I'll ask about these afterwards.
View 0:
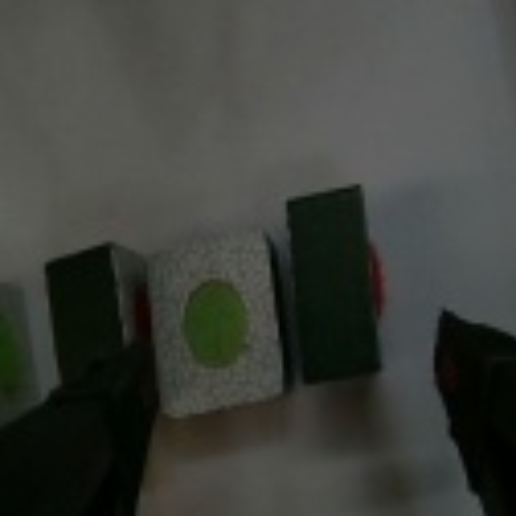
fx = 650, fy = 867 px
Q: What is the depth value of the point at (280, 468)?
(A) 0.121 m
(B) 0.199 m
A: B
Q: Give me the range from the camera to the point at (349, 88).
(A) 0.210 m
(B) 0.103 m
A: A
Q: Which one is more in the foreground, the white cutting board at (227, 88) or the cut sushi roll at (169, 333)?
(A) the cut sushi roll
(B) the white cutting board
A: A
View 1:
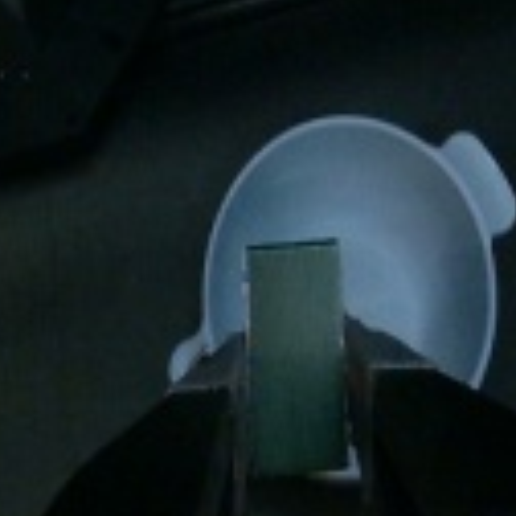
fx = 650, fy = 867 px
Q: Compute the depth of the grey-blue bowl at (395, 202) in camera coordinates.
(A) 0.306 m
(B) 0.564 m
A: A
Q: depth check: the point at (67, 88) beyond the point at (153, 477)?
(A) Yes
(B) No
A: A
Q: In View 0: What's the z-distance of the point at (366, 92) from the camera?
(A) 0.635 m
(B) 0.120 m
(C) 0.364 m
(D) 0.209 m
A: D
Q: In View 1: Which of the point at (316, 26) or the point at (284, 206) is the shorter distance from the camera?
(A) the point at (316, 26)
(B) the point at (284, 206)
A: B
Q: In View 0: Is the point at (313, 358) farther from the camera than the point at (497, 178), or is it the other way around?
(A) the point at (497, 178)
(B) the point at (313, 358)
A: A
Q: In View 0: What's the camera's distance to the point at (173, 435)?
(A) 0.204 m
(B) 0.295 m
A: A
